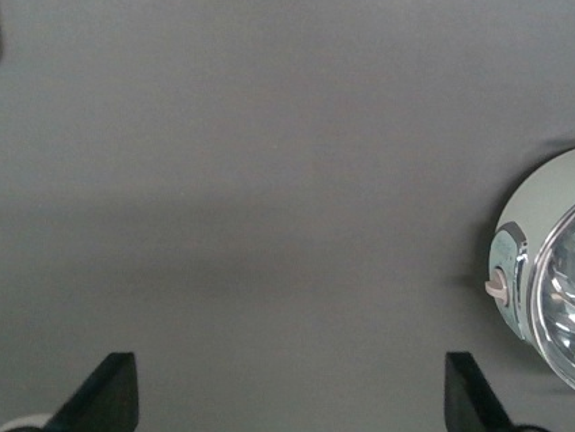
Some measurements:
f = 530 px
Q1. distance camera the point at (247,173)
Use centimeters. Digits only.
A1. 61.1

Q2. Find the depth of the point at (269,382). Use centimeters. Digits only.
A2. 68.9

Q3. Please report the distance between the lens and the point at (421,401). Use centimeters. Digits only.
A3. 67.8

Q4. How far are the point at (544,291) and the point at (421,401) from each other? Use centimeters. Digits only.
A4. 24.1

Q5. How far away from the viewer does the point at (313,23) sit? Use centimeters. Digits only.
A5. 55.6

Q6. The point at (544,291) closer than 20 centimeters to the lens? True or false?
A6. False.

